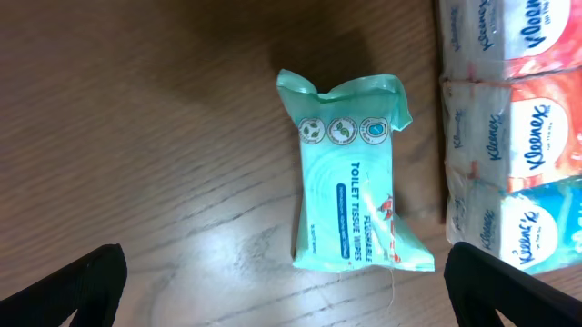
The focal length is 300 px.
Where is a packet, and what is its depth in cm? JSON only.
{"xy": [355, 236], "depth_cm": 16.0}
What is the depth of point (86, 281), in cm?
7.7
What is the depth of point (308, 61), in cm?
17.8
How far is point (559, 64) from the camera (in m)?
0.130
